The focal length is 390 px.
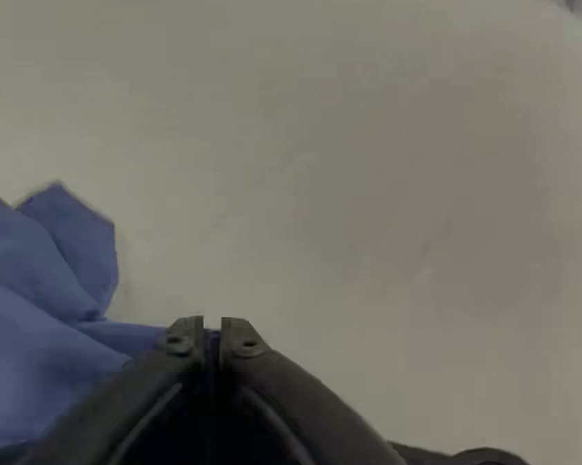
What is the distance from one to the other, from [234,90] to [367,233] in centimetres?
14.5

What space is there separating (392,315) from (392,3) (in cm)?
35.3

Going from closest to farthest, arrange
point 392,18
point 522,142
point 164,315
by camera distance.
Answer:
point 164,315 < point 522,142 < point 392,18

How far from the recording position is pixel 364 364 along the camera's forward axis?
21.3 centimetres

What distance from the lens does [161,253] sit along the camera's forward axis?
0.216 m

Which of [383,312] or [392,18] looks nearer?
[383,312]

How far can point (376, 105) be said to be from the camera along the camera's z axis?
0.303 metres

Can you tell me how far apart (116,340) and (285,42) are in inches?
11.09

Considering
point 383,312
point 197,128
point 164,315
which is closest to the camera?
point 164,315

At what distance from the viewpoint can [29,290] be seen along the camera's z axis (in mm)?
155

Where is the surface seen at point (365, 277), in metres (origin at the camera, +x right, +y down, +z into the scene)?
(0.045, 0.028, 0.236)

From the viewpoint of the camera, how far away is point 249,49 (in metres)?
0.307

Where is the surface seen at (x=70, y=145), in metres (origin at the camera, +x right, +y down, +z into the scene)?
(-0.148, -0.055, 0.231)

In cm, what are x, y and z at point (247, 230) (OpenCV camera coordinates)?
(-2.6, -0.1, 23.4)

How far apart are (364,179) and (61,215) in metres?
0.198

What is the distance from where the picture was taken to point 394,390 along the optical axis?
209mm

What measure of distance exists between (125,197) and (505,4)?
584mm

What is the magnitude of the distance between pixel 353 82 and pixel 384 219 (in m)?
0.128

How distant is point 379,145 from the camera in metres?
0.284

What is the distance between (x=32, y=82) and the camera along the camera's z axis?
0.809 feet

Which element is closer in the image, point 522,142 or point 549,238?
point 549,238

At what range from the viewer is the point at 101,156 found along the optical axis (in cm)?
23.3

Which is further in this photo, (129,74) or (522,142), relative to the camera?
(522,142)
